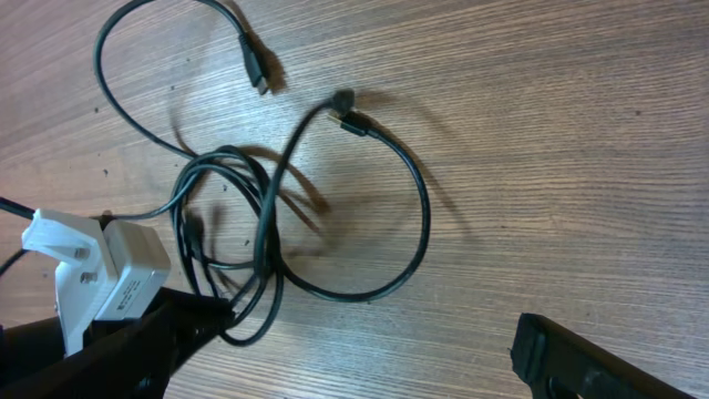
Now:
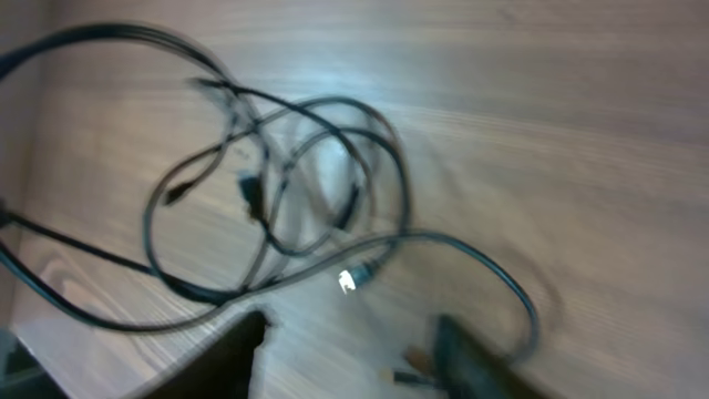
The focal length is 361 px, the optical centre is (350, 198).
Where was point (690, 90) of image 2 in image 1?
out of view
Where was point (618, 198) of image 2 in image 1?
[397, 81]
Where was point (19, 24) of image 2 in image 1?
out of view
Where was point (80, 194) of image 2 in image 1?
out of view
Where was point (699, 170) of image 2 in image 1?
[441, 31]
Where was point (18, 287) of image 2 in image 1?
out of view
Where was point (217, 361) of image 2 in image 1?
on the gripper
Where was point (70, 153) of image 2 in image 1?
out of view
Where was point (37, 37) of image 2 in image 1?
out of view
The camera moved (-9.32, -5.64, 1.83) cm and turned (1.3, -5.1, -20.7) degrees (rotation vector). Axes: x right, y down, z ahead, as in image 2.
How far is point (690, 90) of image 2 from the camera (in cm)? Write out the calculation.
Match in image 1: out of view, so can't triangulate
Depth by eye ~ 21.5 cm
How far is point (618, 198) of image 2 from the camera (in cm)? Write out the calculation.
Match in image 1: (397, 81)
Lens distortion: small
Corrected for the turn = (397, 81) rotated by (-1.3, 5.1, 20.7) degrees = (467, 118)
Shift in x = 467 - 618 = -151 px
Pixels from centre = 467 - 350 = 117 px
Depth = (focal length * move right - pixels from centre * move ahead) / shift = (361 * (-9.32) - 117 * 1.83) / (-151) = (-3364.52 - 214.11) / (-151) = -3578.63 / (-151) = 23.7 cm
